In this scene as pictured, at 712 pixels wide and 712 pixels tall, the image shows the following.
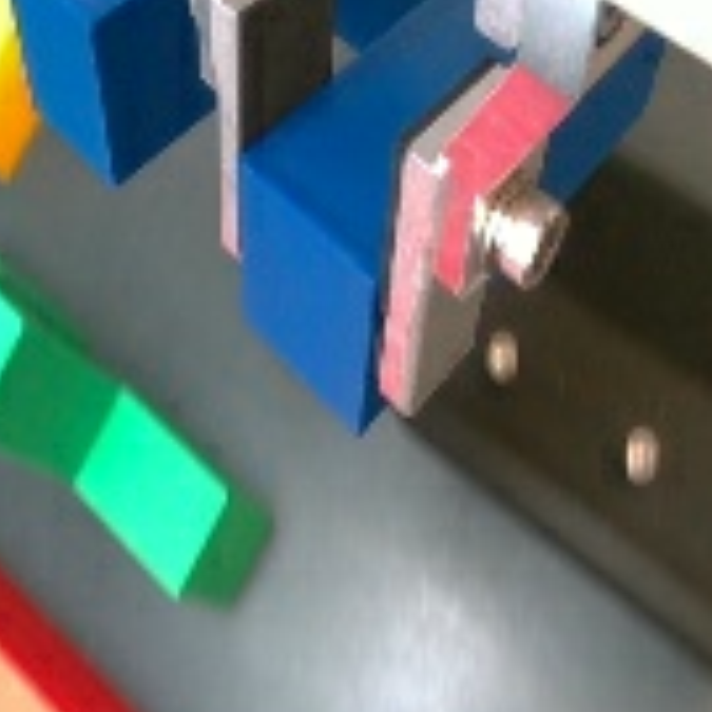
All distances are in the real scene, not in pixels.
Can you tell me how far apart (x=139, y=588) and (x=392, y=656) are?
0.100 metres

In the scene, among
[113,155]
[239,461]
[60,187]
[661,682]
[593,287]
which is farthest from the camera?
[60,187]

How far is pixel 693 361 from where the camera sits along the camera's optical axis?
274 millimetres

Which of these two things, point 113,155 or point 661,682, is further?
point 661,682

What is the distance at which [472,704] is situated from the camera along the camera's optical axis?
273mm

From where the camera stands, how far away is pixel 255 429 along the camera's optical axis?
0.312m

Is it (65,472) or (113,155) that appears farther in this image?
(65,472)

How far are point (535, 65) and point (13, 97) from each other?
0.966ft

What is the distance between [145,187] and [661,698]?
0.244 meters

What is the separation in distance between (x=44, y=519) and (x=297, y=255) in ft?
0.714

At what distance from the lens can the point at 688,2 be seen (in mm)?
72

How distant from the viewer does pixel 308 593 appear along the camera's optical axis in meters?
0.294

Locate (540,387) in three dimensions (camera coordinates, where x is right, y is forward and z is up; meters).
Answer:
(0.062, 0.285, -0.009)

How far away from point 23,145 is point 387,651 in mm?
232

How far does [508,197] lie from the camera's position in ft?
0.400

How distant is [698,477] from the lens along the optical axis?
0.877 feet

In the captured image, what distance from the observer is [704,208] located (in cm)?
25.7

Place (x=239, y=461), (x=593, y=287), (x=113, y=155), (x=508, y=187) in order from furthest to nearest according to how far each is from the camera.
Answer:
1. (x=239, y=461)
2. (x=593, y=287)
3. (x=113, y=155)
4. (x=508, y=187)

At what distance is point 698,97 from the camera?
301mm

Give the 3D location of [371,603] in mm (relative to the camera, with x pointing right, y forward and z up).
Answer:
(5, 288, -66)

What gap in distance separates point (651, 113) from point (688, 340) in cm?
6.8

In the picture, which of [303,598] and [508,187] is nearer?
[508,187]

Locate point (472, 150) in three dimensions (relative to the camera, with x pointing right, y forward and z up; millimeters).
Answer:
(16, 121, 22)
